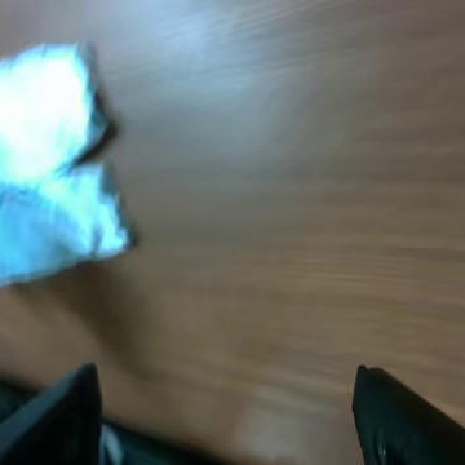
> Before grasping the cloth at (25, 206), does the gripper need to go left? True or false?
true
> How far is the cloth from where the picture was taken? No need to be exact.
Around 0.38m.
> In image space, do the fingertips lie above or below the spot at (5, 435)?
Above.
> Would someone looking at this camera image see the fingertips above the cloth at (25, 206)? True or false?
False.
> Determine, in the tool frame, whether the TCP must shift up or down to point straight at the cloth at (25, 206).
Down.
